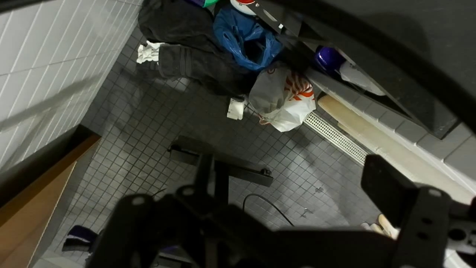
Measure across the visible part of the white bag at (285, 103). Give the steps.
Real span ≈ 31.8 cm
Edge pixels: (256, 82), (305, 117)
Span in pixels = sqrt((305 - 256)^2 + (117 - 82)^2) = 60 px
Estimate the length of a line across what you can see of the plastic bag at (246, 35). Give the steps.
Real span ≈ 16.8 cm
Edge pixels: (233, 54), (256, 22)
Span in pixels = sqrt((256 - 233)^2 + (54 - 22)^2) = 39 px
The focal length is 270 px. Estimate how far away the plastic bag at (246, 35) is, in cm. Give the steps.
Distance = focal length * real span / span in pixels = 270 * 16.8 / 39 = 116.3 cm
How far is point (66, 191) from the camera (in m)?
1.446
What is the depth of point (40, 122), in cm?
101.0
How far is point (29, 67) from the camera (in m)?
0.711
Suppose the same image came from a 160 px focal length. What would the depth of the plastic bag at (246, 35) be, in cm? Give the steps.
Distance = focal length * real span / span in pixels = 160 * 16.8 / 39 = 68.9 cm
